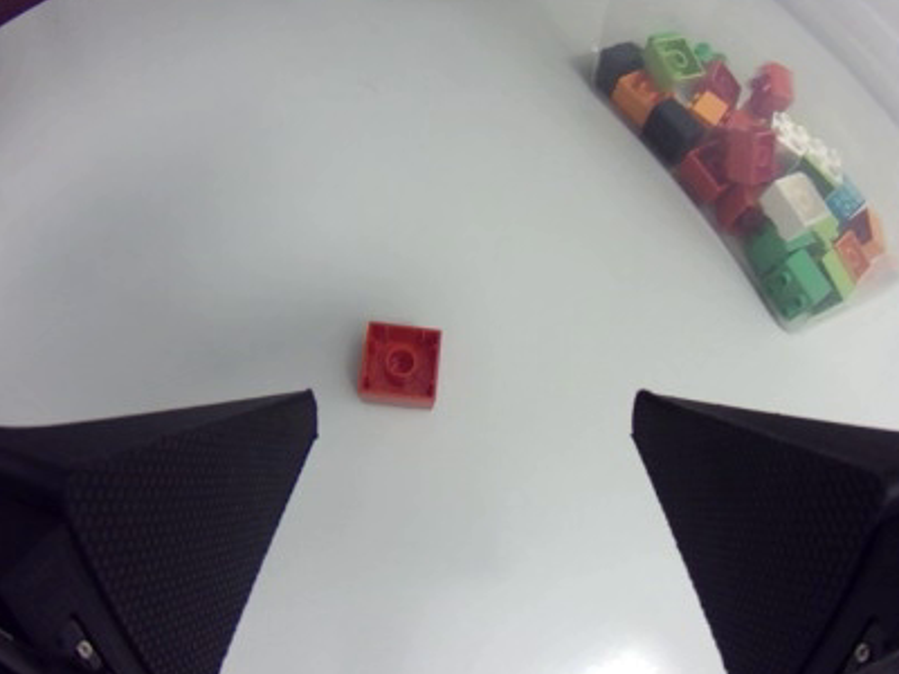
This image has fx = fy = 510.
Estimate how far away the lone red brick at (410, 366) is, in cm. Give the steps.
Actual size ≈ 3.4 cm
Endpoints: (361, 360), (439, 370)
Size in pixels = √((439 - 361)² + (370 - 360)²) = 79 px
Distance = focal length · actual size / size in pixels = 510 · 3.4 / 79 = 21.9 cm
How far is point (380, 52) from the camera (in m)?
0.329
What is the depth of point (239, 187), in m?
0.261
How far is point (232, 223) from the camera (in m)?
0.249
